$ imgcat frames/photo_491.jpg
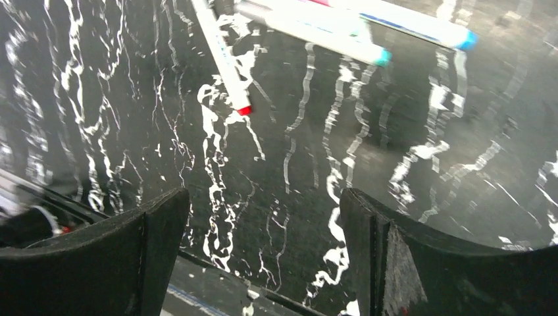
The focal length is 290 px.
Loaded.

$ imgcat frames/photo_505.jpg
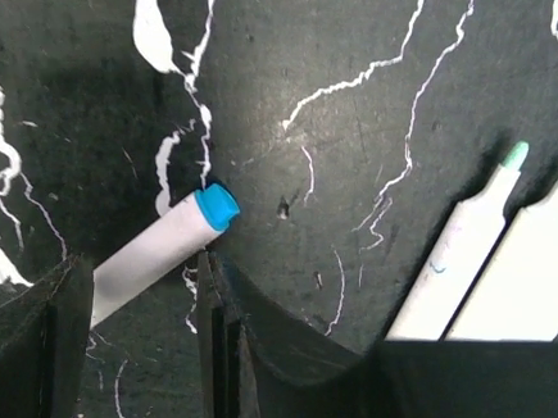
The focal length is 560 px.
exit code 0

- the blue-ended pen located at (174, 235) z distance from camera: 5.7 inches
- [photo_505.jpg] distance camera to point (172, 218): 5.7 inches
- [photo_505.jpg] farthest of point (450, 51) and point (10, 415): Point (450, 51)
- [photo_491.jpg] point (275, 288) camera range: 12.5 inches
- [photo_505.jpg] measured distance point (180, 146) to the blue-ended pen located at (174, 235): 0.9 inches
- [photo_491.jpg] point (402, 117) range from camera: 8.2 inches
